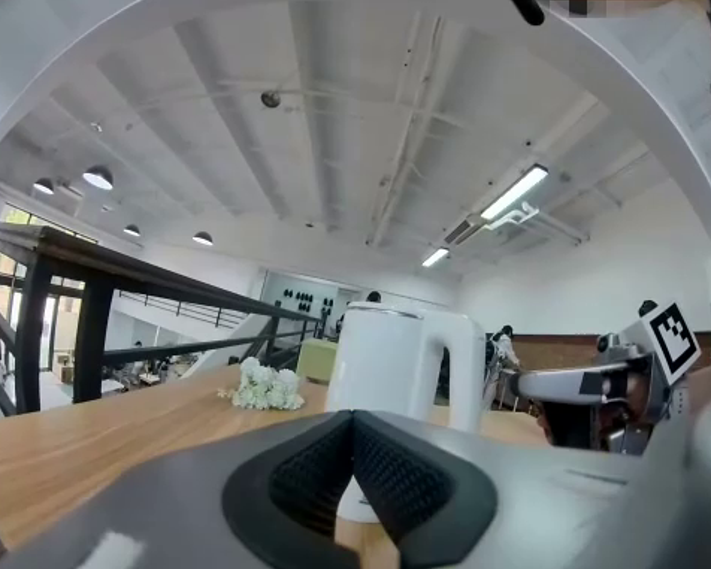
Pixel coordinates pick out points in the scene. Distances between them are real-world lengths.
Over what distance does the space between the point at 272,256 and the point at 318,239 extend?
147.3 cm

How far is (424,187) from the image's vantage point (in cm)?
390.8

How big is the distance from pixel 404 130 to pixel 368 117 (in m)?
0.65

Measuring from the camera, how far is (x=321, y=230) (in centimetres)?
679.9

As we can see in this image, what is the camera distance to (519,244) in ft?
13.61

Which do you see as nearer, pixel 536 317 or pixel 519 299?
pixel 536 317

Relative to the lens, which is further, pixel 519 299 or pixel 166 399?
pixel 519 299

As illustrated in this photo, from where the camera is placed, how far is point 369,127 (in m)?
3.01

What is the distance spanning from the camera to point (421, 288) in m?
6.82

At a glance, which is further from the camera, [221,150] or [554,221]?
[221,150]

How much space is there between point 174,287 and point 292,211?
6454 millimetres

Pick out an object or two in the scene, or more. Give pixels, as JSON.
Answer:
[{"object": "kettle", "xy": [398, 356]}]

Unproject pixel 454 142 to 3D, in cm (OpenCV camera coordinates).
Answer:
(136.4, -199.1, 273.9)

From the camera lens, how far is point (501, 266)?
16.360 feet

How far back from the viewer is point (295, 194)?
18.087 ft

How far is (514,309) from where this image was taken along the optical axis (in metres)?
4.22

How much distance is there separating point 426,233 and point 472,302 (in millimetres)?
2349

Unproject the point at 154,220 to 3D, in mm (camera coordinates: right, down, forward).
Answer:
(-6846, -2329, 6135)
